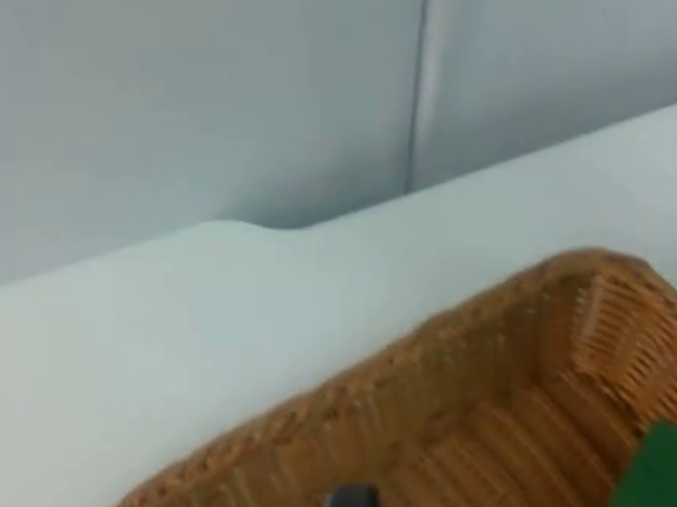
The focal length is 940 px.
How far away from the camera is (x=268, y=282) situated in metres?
0.537

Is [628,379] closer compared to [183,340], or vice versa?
[628,379]

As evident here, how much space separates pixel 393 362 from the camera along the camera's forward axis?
1.419 feet

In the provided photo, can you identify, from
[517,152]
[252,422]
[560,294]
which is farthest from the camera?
[517,152]

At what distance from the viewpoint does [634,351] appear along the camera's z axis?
467mm

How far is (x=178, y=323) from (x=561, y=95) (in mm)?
288

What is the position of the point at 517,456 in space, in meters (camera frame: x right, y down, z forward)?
(0.087, 0.099, 0.462)

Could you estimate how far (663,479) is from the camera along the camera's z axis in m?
0.400

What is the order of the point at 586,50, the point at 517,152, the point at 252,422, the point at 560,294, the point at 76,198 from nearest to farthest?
the point at 252,422, the point at 560,294, the point at 76,198, the point at 586,50, the point at 517,152

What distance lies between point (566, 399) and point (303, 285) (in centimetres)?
15.6

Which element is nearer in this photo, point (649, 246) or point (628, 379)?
point (628, 379)

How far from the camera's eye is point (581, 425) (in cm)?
47.2

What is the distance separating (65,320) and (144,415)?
0.077 metres

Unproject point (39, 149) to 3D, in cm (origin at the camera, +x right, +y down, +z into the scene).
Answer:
(-14.8, -5.2, 47.1)

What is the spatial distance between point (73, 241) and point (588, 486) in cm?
30.3

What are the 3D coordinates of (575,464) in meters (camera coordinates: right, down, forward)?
(0.115, 0.102, 0.460)

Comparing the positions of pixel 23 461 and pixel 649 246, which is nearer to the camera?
pixel 23 461

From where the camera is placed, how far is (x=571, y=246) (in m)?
0.552

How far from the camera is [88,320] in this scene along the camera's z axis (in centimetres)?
52.3

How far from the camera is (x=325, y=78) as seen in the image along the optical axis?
1.692 ft

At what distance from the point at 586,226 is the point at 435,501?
20.0 cm

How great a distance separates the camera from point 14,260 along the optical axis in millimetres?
524

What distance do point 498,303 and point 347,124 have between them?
0.158 m
